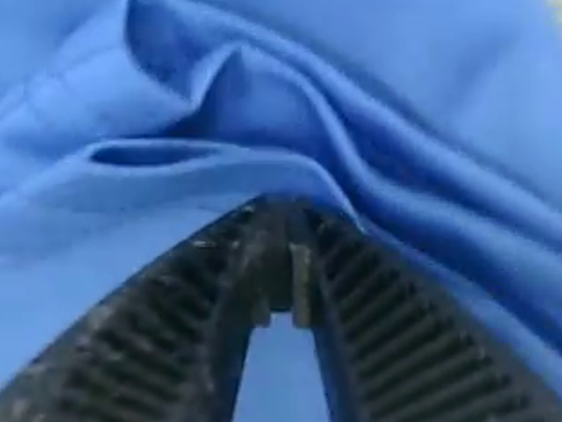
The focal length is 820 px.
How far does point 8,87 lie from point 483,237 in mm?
78

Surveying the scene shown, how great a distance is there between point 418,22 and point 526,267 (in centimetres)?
4.5

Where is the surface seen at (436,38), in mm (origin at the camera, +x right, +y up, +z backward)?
(23, 26, -120)

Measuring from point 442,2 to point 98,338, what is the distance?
0.07m

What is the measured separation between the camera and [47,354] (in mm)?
99

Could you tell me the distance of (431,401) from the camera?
0.304 feet

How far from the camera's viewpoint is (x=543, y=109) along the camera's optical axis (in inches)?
4.87

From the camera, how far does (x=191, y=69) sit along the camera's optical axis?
12.2cm

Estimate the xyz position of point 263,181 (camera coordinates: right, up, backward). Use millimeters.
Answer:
(-3, 5, -130)

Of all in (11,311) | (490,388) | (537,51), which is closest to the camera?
(490,388)

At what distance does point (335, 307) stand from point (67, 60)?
53 mm

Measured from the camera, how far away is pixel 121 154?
0.13 meters

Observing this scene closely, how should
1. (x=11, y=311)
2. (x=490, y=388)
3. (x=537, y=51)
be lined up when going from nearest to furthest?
(x=490, y=388) → (x=537, y=51) → (x=11, y=311)

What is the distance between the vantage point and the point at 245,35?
0.12 m

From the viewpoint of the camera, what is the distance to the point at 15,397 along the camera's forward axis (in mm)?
94

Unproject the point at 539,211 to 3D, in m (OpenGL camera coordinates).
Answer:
(0.041, 0.000, -0.129)

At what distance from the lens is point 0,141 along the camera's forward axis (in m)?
0.13

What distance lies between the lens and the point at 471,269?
13.6cm

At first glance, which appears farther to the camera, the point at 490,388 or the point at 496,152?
the point at 496,152

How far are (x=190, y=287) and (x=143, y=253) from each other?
30 millimetres

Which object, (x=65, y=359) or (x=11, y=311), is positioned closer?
(x=65, y=359)

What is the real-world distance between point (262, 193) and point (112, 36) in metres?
0.03

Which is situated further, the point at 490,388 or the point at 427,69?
the point at 427,69
